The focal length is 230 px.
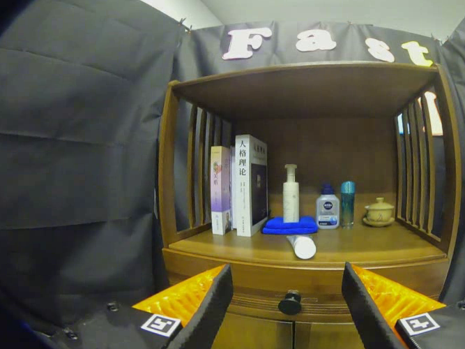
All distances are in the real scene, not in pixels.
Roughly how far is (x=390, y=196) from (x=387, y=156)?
0.139 meters

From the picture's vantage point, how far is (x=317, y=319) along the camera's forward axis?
303 millimetres

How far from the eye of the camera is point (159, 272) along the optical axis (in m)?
0.915

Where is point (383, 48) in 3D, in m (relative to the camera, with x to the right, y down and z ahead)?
(0.931, -0.999, 1.062)

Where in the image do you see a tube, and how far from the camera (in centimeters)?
(301, 246), 34.0 centimeters

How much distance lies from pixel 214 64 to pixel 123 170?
2.828 feet

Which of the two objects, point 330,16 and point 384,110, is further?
point 330,16

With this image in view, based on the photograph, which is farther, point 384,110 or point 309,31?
point 309,31

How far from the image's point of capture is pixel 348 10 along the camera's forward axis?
1525mm

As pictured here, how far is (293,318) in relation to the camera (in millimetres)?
321

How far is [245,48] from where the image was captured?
1.236 m

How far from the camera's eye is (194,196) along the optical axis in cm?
54.1

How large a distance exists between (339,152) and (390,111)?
21.1 cm

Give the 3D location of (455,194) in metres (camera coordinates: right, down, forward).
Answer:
(0.341, 0.036, 0.229)

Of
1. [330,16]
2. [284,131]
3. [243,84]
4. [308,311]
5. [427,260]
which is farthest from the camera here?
[330,16]

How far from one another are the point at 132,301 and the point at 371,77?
3.925 feet

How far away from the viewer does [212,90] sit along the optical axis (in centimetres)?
48.3

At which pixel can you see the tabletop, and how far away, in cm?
[384,246], 34.3 cm

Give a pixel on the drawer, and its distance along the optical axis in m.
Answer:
[286,298], 0.310 m

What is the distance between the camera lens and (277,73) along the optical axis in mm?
392
